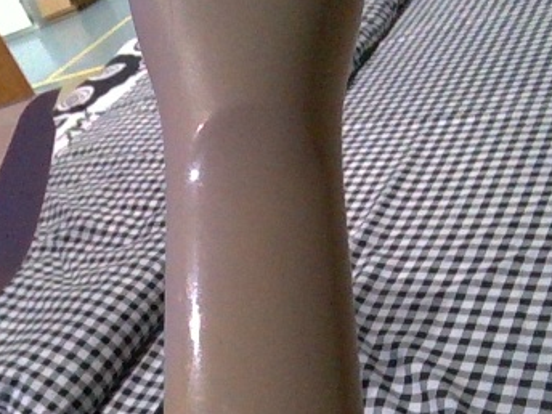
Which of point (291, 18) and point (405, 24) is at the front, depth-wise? Point (291, 18).
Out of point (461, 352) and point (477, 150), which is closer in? Point (461, 352).
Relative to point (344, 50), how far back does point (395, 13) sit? 136.4 centimetres.
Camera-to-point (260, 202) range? 7.7 centimetres.
